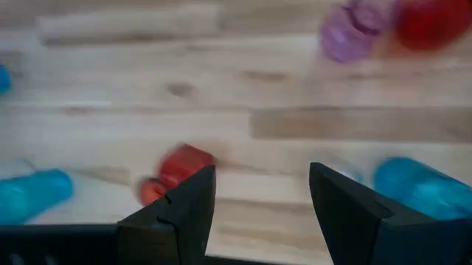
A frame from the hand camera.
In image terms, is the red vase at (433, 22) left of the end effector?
No
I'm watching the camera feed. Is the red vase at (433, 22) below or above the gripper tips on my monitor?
Above
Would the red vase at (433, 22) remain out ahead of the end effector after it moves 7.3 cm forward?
Yes
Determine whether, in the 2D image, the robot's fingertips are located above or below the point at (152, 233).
Above
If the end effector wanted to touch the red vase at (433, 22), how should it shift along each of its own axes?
17.7 cm right, then 7.6 cm up, then 15.9 cm forward
